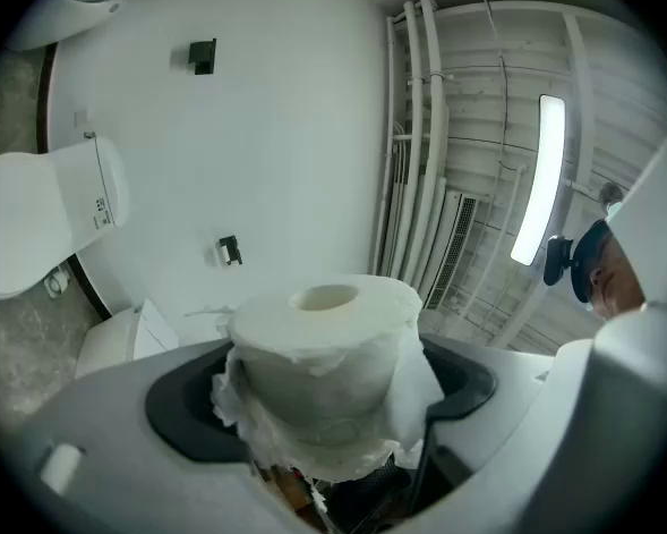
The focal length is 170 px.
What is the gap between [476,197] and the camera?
3.906ft

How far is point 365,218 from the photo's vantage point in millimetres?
1783

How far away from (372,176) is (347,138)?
1.562 feet

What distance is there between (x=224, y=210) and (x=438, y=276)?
6.527 feet

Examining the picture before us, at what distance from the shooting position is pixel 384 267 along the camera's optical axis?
2215 millimetres

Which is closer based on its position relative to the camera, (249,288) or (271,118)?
(271,118)

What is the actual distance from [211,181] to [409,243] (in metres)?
1.836

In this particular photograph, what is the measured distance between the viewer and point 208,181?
0.813m

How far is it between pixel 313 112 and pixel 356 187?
757mm

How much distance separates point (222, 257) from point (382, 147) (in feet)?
5.799

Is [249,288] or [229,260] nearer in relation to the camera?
[229,260]

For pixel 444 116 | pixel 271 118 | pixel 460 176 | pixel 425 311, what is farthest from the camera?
pixel 425 311

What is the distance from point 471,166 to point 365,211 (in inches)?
46.28

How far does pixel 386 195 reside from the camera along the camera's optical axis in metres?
1.674

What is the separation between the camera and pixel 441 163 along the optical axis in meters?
1.269

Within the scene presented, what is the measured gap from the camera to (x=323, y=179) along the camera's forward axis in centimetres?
128.1

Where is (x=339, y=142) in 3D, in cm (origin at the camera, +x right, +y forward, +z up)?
(4.9, 119.4, 101.7)

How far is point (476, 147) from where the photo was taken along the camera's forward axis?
1107 mm

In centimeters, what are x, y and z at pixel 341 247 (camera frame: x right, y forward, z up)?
(8.3, 176.2, 20.0)

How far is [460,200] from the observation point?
48.64 inches

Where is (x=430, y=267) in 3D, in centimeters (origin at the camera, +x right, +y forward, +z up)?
(107.1, 174.0, -0.9)

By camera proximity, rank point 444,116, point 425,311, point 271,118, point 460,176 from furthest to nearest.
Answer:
point 425,311, point 460,176, point 444,116, point 271,118

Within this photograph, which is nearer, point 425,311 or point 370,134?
point 370,134
